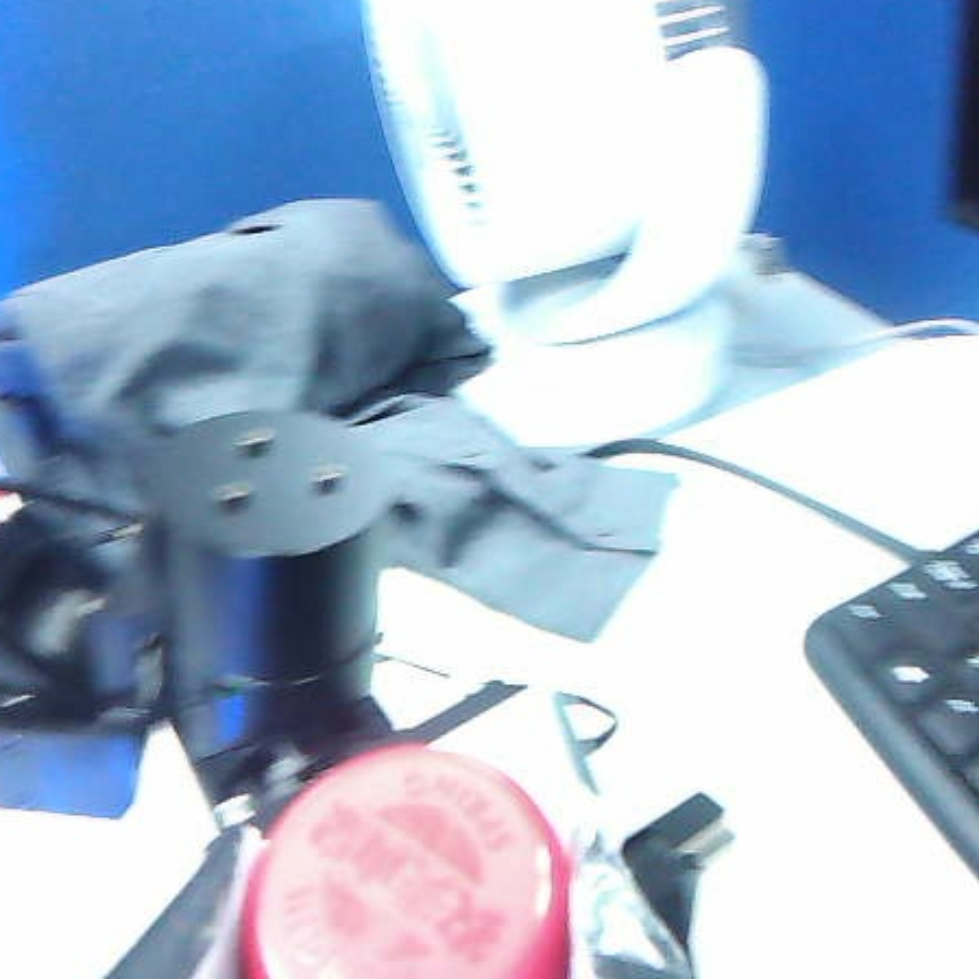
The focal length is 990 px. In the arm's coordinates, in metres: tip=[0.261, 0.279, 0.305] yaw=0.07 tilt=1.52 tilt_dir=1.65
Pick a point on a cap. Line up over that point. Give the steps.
Cap: at (404, 875)
Spot straight below the gripper: (412, 838)
Gap right in the image ≈ 0.001 m
Gap up in the image ≈ -0.007 m
Image right, in the arm's axes = (cos(yaw), sin(yaw)) = (cos(0.07), sin(0.07)) = (0.998, 0.070)
Image up, in the arm's axes = (-sin(yaw), cos(yaw)) = (-0.070, 0.998)
Move = gap right · image right + gap up · image up = 0.001 · (0.998, 0.070) + (-0.007) · (-0.070, 0.998) = (0.001, -0.007) m
Goal = tip + move = (0.261, 0.279) + (0.001, -0.007) = (0.262, 0.272) m
Length of the move = √(0.001² + (-0.007)²) = 0.007 m
Lined up to begin with (within 0.02 m)? 0.007 < 0.02, so yes
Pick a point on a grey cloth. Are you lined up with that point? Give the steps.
Grey cloth: at (234, 323)
Spot straight below the gripper: (412, 838)
Gap right in the image ≈ -0.147 m
Gap up in the image ≈ 0.368 m
Image right, in the arm's axes = (cos(yaw), sin(yaw)) = (cos(0.07), sin(0.07)) = (0.998, 0.070)
Image up, in the arm's axes = (-sin(yaw), cos(yaw)) = (-0.070, 0.998)
Move = gap right · image right + gap up · image up = -0.147 · (0.998, 0.070) + 0.368 · (-0.070, 0.998) = (-0.172, 0.357) m
Goal = tip + move = (0.261, 0.279) + (-0.172, 0.357) = (0.089, 0.636) m
Length of the move = √((-0.172)² + 0.357²) = 0.396 m
Lined up (within 0.02 m)? 0.396 ≥ 0.02, so no
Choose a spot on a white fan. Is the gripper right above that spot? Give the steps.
White fan: at (557, 151)
Spot straight below the gripper: (412, 838)
Gap right in the image ≈ 0.016 m
Gap up in the image ≈ 0.432 m
Image right, in the arm's axes = (cos(yaw), sin(yaw)) = (cos(0.07), sin(0.07)) = (0.998, 0.070)
Image up, in the arm's axes = (-sin(yaw), cos(yaw)) = (-0.070, 0.998)
Move = gap right · image right + gap up · image up = 0.016 · (0.998, 0.070) + 0.432 · (-0.070, 0.998) = (-0.014, 0.432) m
Goal = tip + move = (0.261, 0.279) + (-0.014, 0.432) = (0.247, 0.711) m
Length of the move = √((-0.014)² + 0.432²) = 0.432 m
Lined up (within 0.02 m)? 0.432 ≥ 0.02, so no
